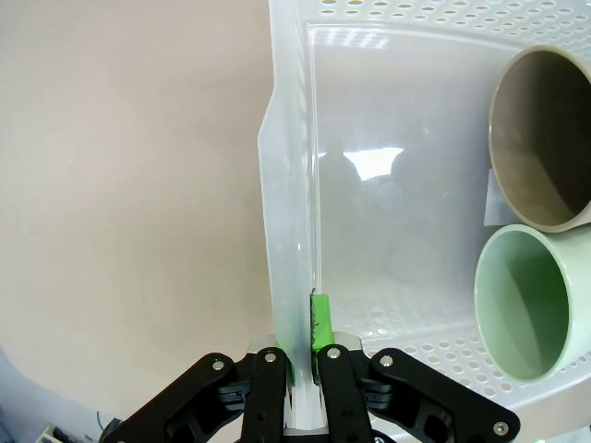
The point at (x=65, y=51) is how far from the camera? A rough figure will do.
The point at (x=65, y=51) sits about 8 in away.
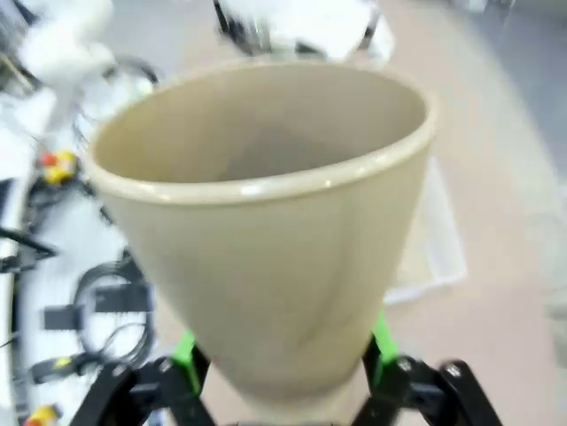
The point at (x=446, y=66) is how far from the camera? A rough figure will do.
The point at (x=446, y=66) sits about 22 in away.
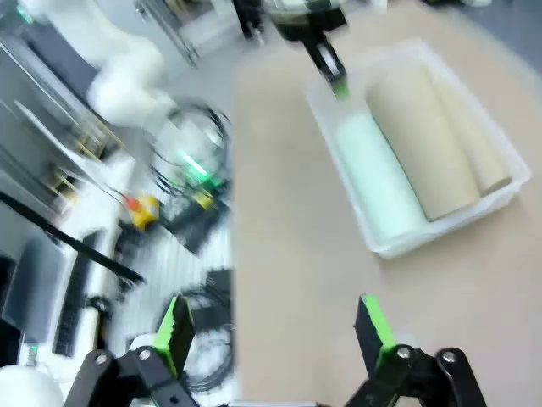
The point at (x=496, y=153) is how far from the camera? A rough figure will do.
The point at (x=496, y=153) sits about 11 in away.
